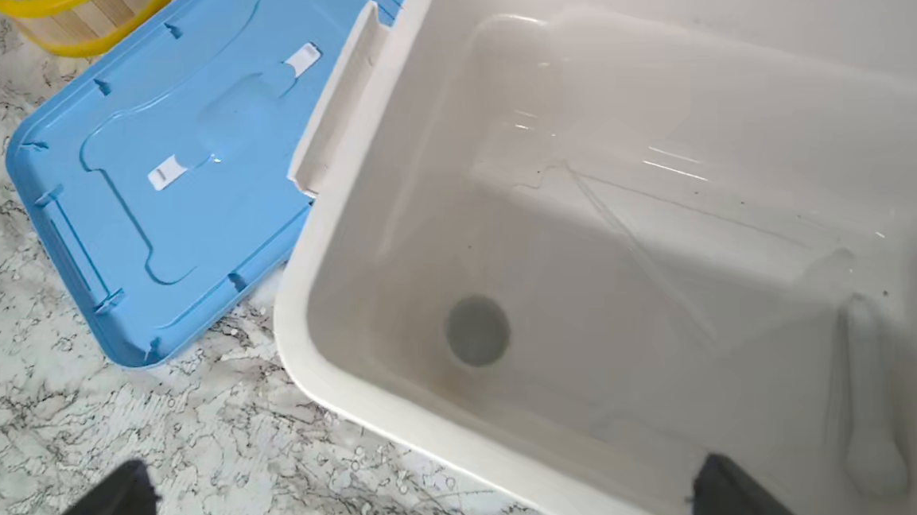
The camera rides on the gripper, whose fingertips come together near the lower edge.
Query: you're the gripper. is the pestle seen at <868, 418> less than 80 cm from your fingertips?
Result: Yes
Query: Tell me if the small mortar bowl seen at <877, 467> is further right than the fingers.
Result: Yes
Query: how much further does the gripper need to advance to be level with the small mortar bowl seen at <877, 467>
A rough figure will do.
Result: Around 13 cm
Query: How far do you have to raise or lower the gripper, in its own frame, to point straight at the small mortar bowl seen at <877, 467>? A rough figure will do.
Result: 17 cm down
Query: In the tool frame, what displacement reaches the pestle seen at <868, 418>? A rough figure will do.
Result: 26 cm right / 16 cm down / 15 cm forward
